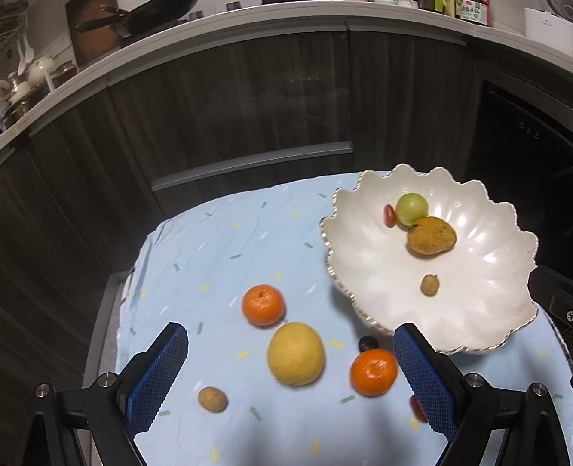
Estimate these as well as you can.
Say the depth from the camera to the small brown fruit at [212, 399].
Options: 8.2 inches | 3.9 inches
8.2 inches
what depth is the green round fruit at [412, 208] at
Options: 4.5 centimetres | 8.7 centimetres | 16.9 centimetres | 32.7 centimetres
32.7 centimetres
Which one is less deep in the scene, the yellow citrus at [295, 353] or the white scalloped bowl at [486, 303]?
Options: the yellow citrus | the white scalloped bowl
the yellow citrus
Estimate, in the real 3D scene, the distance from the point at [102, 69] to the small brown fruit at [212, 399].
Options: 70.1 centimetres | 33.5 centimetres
70.1 centimetres
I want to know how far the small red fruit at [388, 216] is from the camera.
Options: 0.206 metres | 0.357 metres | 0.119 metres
0.357 metres
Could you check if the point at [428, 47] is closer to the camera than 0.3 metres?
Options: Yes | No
No
